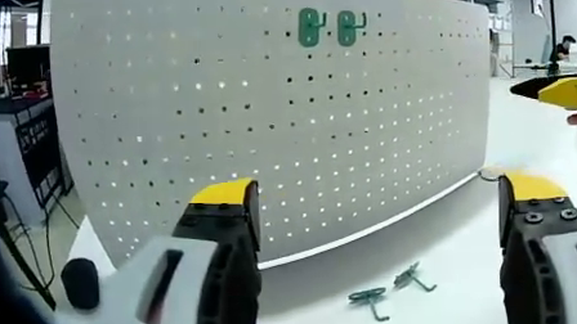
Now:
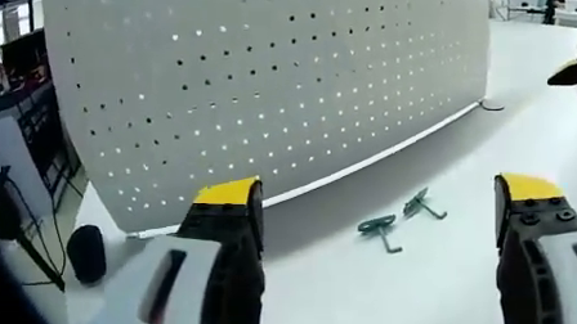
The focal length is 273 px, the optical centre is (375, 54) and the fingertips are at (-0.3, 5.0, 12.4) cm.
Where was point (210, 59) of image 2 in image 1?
[208, 113]
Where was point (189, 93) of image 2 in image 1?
[187, 142]
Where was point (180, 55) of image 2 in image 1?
[180, 106]
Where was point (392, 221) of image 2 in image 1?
[382, 292]
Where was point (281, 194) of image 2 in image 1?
[276, 259]
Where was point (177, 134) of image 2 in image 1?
[171, 179]
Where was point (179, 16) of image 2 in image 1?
[181, 66]
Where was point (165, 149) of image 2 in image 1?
[159, 191]
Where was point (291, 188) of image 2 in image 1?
[286, 253]
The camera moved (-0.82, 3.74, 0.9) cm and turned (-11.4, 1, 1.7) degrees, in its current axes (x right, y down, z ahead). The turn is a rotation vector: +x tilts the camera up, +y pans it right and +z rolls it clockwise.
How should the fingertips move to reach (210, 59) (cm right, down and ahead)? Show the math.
Same point in image 1: (208, 113)
Lens distortion: too large to triangulate
Depth ≈ 23.9 cm
Right of the camera ≈ -16.7 cm
Down from the camera ≈ 0.6 cm
Offset = (right, down, depth) - fingertips = (-16.7, 0.6, 23.9) - (-0.3, 5.0, 12.4) = (-16.4, -4.4, 11.5) cm
Would closing now pinch that exact spot? no
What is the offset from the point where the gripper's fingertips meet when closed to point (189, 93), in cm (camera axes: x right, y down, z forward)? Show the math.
Same point in image 1: (187, 142)
Lens distortion: too large to triangulate
Depth ≈ 22.8 cm
Right of the camera ≈ -18.8 cm
Down from the camera ≈ 4.0 cm
Offset = (right, down, depth) - fingertips = (-18.8, 4.0, 22.8) - (-0.3, 5.0, 12.4) = (-18.5, -1.0, 10.4) cm
Would closing now pinch that exact spot? no
